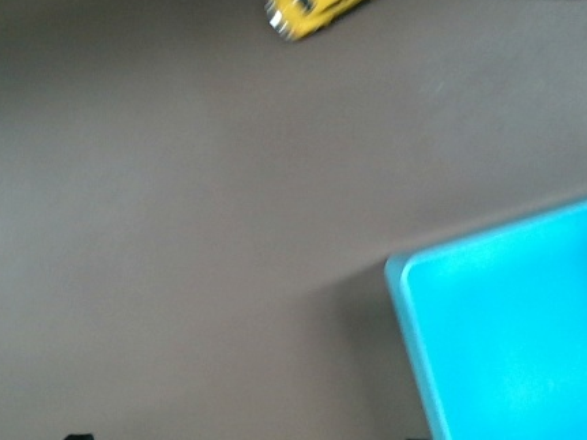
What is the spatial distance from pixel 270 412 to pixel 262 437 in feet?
0.08

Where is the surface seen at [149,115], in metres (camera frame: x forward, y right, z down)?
(0.433, -0.117, -0.084)

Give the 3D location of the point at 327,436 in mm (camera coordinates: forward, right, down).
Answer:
(447, 30, 189)

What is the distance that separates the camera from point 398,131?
44.3 centimetres

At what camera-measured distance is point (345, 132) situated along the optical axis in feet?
1.45

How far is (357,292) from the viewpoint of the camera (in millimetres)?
445

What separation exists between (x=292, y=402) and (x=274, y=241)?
0.14 meters

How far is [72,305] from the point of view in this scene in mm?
433

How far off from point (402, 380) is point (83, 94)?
1.171 ft

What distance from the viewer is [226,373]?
0.44 metres

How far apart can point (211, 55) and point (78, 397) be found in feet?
1.00

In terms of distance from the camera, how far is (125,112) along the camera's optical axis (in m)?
0.43

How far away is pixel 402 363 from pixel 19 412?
330mm

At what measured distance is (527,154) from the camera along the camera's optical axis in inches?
17.68

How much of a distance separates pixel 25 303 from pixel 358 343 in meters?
0.28

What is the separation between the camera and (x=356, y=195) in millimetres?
443

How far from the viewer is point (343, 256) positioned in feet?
1.46

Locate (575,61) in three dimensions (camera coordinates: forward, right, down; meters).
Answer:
(0.449, 0.236, -0.131)
